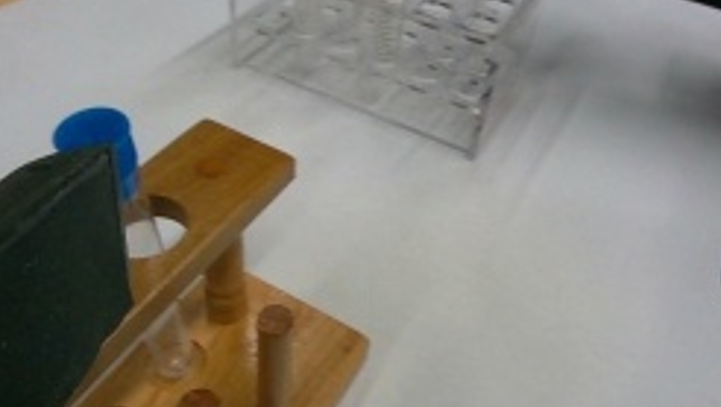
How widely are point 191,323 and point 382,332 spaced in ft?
0.24

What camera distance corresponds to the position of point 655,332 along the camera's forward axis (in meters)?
0.26

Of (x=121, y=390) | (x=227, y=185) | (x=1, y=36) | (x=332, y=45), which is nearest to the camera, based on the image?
(x=227, y=185)

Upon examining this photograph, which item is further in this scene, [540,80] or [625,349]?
[540,80]

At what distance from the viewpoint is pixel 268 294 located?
0.24 metres

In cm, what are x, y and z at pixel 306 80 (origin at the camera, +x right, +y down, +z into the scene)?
(-3.1, -7.0, 35.9)

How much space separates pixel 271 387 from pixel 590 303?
0.15m

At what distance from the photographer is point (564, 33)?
43.5 cm

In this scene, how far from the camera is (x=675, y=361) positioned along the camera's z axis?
0.833ft

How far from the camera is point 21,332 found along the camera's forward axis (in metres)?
0.07

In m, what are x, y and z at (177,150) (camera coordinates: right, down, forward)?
(-0.055, -0.016, 0.190)

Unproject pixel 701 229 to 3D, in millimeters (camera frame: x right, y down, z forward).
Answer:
(165, 12, 307)

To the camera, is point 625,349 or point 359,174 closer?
point 625,349

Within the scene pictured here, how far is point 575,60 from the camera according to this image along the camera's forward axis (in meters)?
0.41

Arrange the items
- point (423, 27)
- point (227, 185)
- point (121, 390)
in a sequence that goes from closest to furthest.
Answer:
1. point (227, 185)
2. point (121, 390)
3. point (423, 27)

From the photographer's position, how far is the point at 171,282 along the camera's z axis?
0.16m

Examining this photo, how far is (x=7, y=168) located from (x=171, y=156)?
0.511 feet

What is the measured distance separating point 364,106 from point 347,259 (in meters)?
0.11

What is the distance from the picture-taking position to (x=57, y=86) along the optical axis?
1.133ft

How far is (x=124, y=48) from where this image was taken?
0.38m

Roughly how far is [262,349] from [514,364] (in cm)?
11.6

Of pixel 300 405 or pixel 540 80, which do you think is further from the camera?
pixel 540 80

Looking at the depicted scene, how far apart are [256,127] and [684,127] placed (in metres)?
0.25
